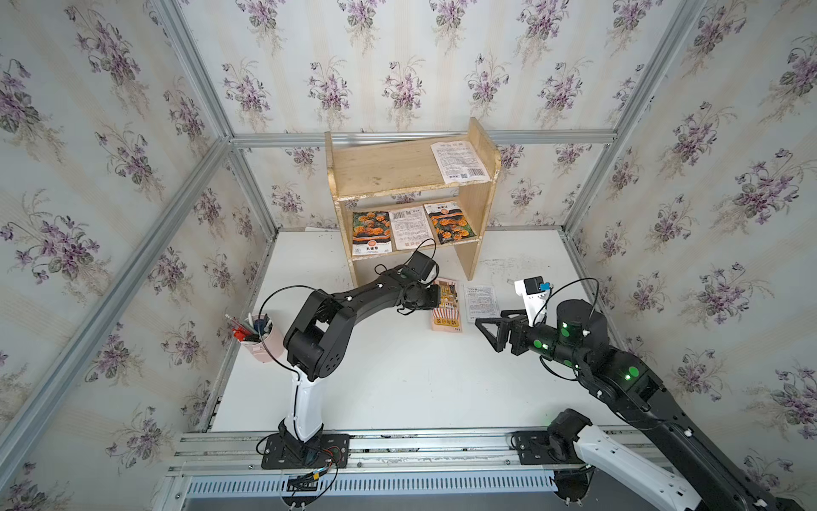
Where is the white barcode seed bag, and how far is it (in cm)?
(455, 160), 78.2 cm
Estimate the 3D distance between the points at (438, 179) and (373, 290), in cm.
30.9
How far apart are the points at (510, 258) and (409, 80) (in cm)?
67.7
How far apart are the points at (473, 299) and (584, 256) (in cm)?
51.2
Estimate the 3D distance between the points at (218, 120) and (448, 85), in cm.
66.4
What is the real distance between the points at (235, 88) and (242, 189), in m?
0.328
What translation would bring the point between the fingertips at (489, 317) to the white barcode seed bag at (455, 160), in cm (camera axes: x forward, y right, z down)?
10.2, -5.9, -37.5
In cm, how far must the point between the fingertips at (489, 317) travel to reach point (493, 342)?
9.1
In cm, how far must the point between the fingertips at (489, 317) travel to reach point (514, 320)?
10.1
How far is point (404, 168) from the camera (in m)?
0.767
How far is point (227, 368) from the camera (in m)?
0.929
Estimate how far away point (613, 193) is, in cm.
103.3
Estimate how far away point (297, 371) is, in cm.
55.3
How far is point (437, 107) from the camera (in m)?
0.926
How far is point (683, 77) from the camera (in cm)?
77.4
